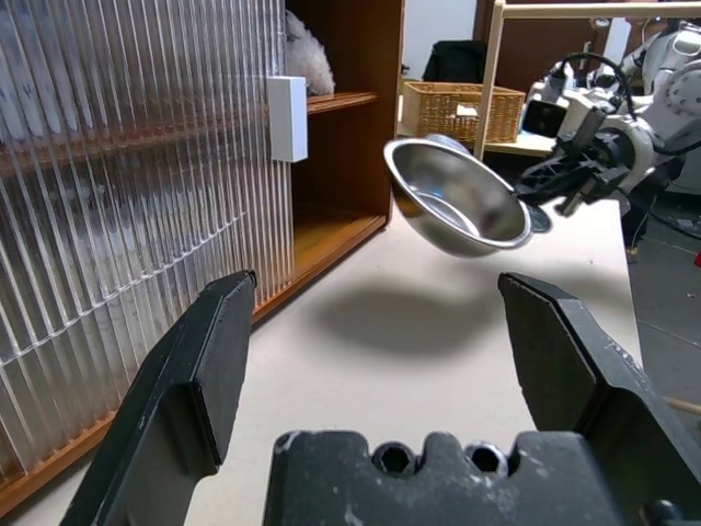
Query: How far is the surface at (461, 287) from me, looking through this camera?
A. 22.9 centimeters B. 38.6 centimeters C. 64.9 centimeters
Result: B. 38.6 centimeters
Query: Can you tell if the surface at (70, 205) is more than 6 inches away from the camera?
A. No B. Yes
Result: B. Yes
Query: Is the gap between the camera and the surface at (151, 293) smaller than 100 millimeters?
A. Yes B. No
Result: B. No
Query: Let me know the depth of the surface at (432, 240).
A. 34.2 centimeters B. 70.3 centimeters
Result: A. 34.2 centimeters
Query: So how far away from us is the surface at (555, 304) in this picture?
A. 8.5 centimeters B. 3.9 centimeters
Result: A. 8.5 centimeters
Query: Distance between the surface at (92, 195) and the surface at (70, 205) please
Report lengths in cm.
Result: 1.2 centimeters
